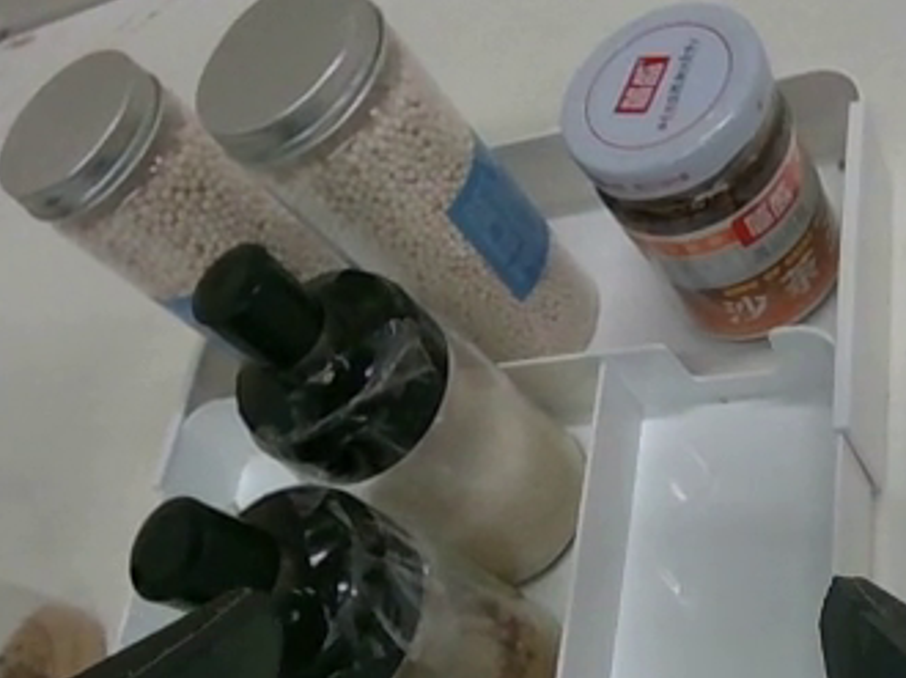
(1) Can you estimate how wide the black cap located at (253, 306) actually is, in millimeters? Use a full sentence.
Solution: The true width of the black cap located at (253, 306) is 31 millimeters.
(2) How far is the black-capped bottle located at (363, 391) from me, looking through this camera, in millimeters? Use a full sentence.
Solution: The camera sees the black-capped bottle located at (363, 391) at a depth of 277 millimeters.
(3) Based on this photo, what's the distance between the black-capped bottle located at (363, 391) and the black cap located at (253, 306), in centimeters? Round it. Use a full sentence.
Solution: The estimated distance from the black cap located at (253, 306) to the black-capped bottle located at (363, 391) is 3 centimeters.
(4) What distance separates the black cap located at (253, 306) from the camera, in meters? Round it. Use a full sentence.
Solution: Measured from the camera, the black cap located at (253, 306) is 0.26 meters away.
